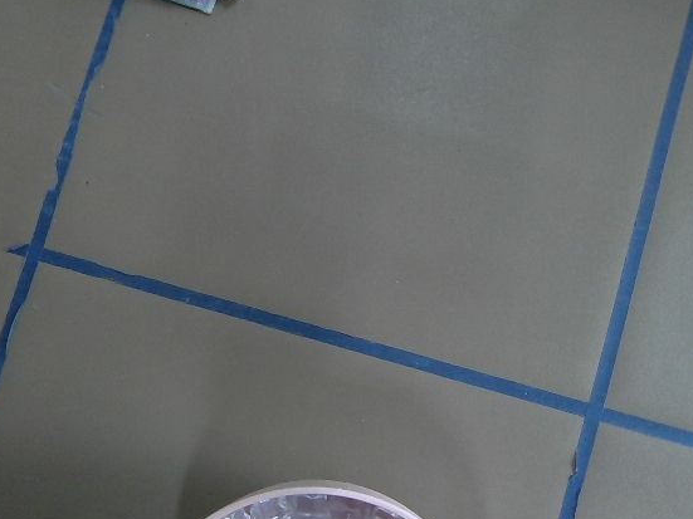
**Question:** Tell me the distance from the camera to pixel 472,348. Answer in inches. Number only.
**Answer:** 15.8

**Question:** What's the range from the camera to pixel 408,454, in inches? Number only.
**Answer:** 15.6

**Question:** Give me the direct distance from pixel 657,342 to pixel 302,88. Answer in inches. Number only.
**Answer:** 11.9

**Question:** please estimate depth for pixel 294,331
Answer in inches. Number only.
**Answer:** 15.9

**Question:** How far back from the lens is pixel 639,479, in inches? Number only.
**Answer:** 15.5

**Question:** Range to pixel 302,88, in inches? Number only.
**Answer:** 16.3

**Question:** Can you tell how far pixel 657,342 is from the camera, in inches? Number only.
**Answer:** 15.7

**Question:** distance from camera to pixel 658,393, in inches? Number only.
**Answer:** 15.6

